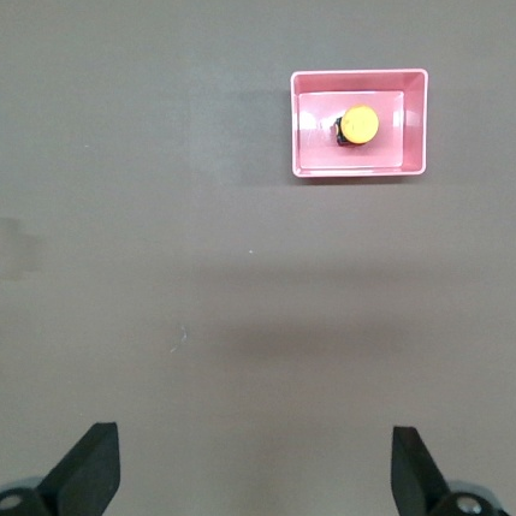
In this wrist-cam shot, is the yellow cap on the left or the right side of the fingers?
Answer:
Right
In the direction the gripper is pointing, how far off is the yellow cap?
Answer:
About 341 mm
